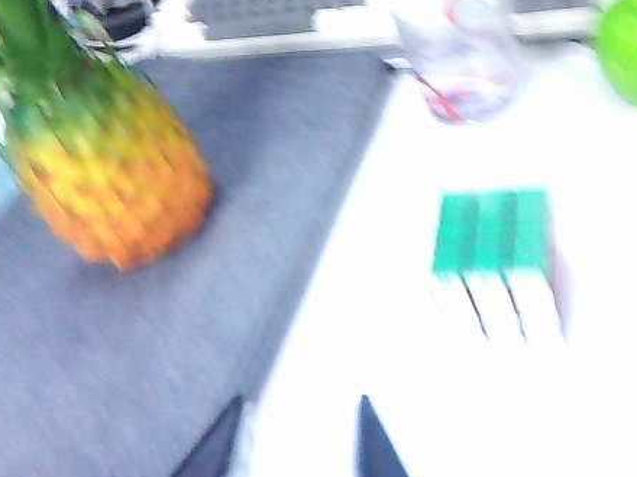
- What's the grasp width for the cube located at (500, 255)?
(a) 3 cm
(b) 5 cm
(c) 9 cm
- (b) 5 cm
